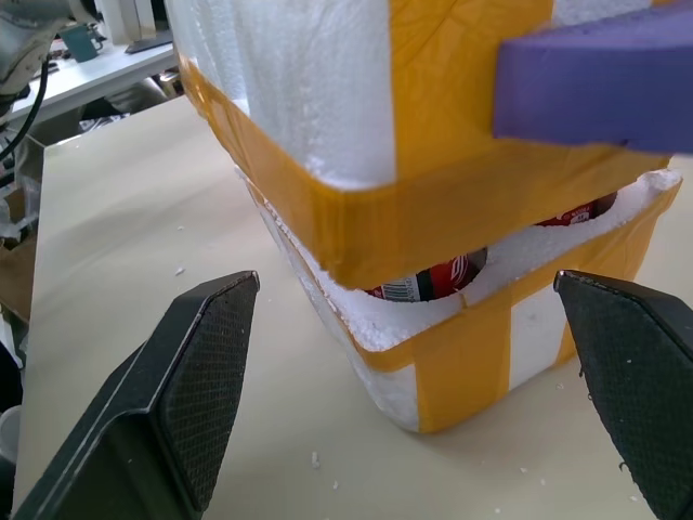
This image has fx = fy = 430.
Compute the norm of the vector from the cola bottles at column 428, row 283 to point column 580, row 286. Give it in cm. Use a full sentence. The 3D distance between the cola bottles at column 428, row 283 and point column 580, row 286 comes to 7.9 centimetres.
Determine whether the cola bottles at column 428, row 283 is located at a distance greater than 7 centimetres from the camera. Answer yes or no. yes
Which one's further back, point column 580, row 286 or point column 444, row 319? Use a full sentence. Comparing point column 580, row 286 with point column 444, row 319, the object at greater depth is point column 444, row 319.
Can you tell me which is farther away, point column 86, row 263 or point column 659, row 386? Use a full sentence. When point column 86, row 263 and point column 659, row 386 are compared by camera distance, the farther is point column 86, row 263.
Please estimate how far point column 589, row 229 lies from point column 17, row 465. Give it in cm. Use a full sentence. Point column 17, row 465 lies at a distance from point column 589, row 229 of about 35.5 centimetres.
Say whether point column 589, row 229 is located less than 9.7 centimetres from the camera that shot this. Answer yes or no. no
